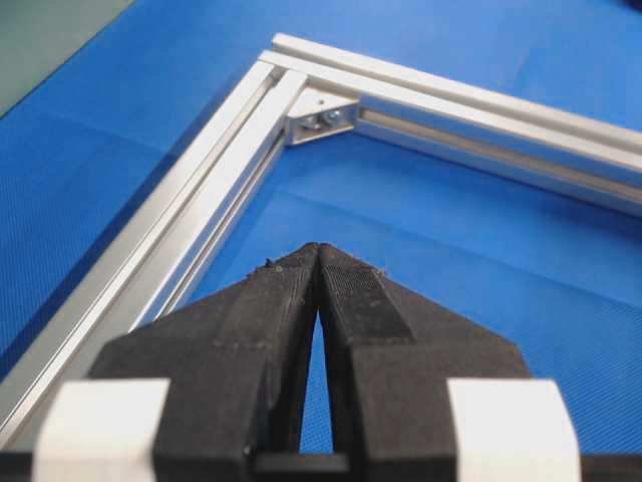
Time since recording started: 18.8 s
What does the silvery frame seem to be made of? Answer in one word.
Metal
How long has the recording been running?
The recording has been running for 18.8 s.
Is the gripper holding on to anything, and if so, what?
Nothing
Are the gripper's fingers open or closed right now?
Closed, or very nearly
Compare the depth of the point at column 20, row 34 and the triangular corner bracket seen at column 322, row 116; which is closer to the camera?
The triangular corner bracket seen at column 322, row 116
